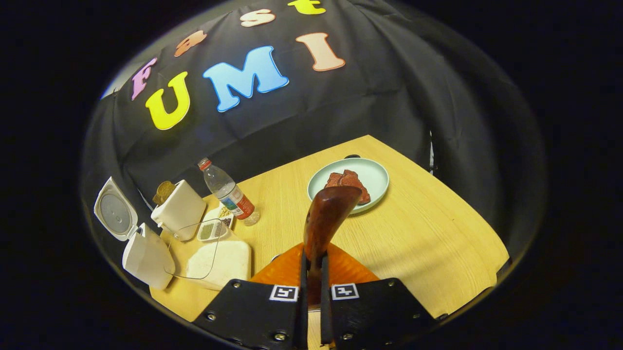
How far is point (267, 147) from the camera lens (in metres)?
0.665

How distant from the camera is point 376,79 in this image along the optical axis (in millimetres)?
529

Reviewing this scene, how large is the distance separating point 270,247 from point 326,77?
0.696 metres

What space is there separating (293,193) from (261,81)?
1.745ft

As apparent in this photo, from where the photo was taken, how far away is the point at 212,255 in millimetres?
284

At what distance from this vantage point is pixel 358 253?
21.9cm

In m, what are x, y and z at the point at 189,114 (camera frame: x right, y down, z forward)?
(-0.588, -0.338, 0.511)

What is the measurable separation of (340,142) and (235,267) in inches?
25.89

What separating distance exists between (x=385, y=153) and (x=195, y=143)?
2.670 ft

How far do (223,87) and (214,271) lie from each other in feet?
2.454

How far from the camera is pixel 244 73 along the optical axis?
472 millimetres

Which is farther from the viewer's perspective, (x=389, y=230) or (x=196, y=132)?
(x=196, y=132)

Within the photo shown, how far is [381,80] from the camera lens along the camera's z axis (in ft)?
1.730

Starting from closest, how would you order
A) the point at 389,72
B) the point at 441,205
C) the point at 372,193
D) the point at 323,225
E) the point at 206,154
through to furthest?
1. the point at 323,225
2. the point at 441,205
3. the point at 372,193
4. the point at 389,72
5. the point at 206,154

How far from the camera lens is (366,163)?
37.7 centimetres

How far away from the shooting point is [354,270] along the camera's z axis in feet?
0.290

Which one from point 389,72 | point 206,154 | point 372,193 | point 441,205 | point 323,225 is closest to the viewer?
point 323,225

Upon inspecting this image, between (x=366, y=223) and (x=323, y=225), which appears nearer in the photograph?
(x=323, y=225)

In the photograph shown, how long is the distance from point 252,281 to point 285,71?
711mm

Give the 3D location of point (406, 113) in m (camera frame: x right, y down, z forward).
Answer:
(0.452, -0.349, 0.591)

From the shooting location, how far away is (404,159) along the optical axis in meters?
0.371

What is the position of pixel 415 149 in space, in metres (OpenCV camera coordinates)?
(0.535, -0.161, 0.676)

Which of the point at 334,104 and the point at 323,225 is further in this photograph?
the point at 334,104
